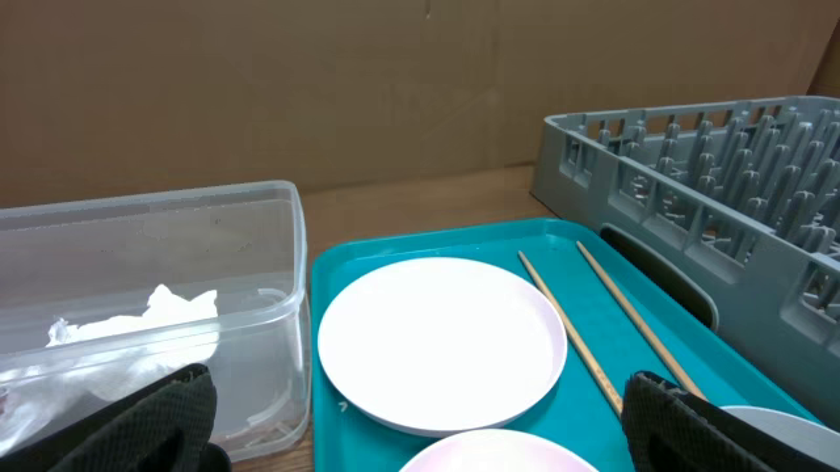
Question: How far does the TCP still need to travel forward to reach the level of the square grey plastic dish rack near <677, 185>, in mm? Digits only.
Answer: 277

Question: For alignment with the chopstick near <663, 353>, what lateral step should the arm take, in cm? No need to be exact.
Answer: 18 to the right

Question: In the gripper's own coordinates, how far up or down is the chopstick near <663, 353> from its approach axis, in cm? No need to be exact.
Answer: 15 down

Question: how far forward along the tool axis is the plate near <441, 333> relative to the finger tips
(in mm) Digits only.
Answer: 204

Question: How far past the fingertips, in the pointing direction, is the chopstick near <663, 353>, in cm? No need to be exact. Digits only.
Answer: 18

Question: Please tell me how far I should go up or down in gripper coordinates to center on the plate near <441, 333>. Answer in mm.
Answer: 149 down

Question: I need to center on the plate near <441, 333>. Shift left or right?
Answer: right

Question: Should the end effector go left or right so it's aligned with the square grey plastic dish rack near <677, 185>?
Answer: right

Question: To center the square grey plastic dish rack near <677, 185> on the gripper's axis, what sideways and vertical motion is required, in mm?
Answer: 221 to the right, 48 down

